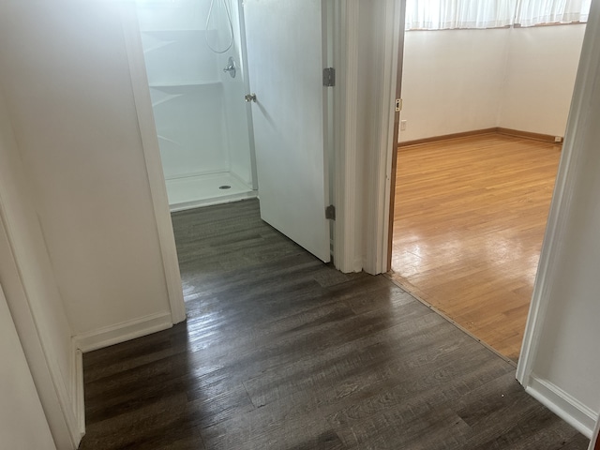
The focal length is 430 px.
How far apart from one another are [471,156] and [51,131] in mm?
4492

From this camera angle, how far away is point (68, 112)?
1.57 m

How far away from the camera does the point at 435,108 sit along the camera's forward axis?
5535mm

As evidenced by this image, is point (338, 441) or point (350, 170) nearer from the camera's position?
point (338, 441)

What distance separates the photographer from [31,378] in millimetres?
1222

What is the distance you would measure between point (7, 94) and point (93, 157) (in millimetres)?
336

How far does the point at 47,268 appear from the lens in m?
1.62

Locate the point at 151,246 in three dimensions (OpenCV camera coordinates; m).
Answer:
(-0.65, 0.09, 1.87)

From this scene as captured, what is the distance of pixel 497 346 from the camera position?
1.81m

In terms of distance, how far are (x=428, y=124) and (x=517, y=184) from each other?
6.44 ft

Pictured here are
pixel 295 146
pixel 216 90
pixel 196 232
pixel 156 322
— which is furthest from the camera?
pixel 216 90

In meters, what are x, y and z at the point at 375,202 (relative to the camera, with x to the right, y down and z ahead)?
(0.40, -0.12, 2.28)

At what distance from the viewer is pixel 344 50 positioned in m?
2.01

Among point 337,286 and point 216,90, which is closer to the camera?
point 337,286

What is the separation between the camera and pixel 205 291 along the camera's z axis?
2314mm

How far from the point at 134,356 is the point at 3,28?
4.30ft

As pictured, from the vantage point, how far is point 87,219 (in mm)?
1719

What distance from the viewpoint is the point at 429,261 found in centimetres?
256

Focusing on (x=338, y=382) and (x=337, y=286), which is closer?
(x=338, y=382)

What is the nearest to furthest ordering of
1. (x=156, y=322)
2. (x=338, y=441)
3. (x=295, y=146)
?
(x=338, y=441) → (x=156, y=322) → (x=295, y=146)

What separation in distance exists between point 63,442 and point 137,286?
2.25ft

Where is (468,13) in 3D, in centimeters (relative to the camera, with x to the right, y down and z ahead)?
(204, -257, 519)

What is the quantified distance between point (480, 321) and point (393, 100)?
112 cm
